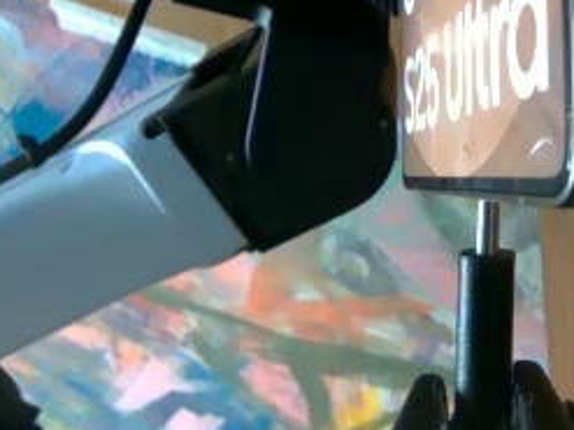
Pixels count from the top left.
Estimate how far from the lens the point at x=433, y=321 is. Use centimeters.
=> I'd say 110.1 cm.
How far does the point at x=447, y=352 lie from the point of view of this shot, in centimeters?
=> Close to 114.3 cm.
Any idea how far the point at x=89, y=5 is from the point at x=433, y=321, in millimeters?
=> About 619 mm.
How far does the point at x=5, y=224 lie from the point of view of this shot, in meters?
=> Estimated at 0.267 m.
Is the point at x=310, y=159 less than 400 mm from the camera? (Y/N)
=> Y.
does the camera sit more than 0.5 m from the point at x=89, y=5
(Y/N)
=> Y.
